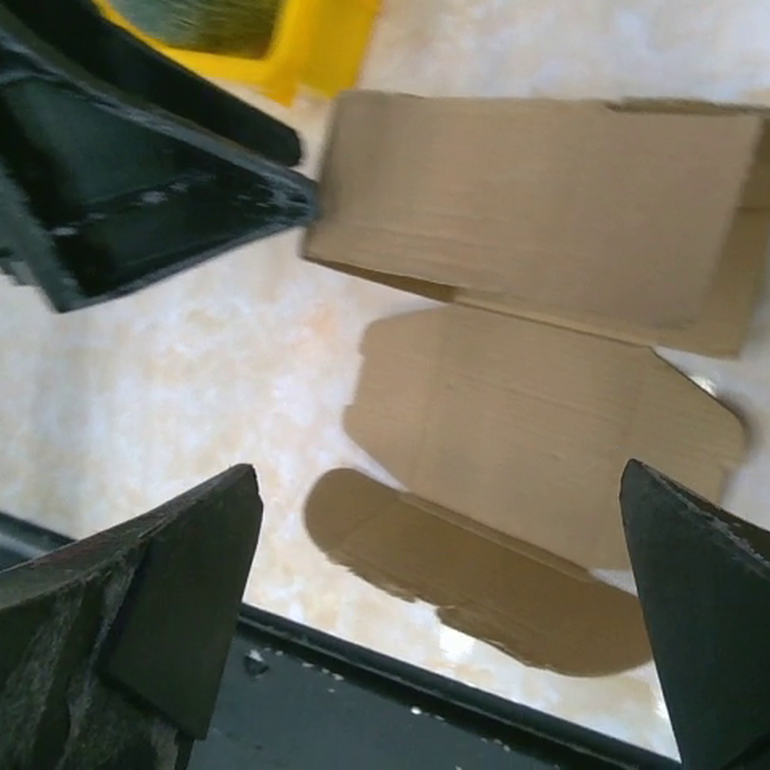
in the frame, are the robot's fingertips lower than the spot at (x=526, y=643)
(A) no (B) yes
A
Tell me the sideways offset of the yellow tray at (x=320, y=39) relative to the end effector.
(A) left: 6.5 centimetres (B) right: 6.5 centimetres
A
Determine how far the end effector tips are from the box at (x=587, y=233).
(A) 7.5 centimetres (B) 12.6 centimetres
A
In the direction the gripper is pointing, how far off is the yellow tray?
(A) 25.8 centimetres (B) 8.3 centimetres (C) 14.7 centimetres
A
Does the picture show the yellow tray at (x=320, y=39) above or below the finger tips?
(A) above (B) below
A
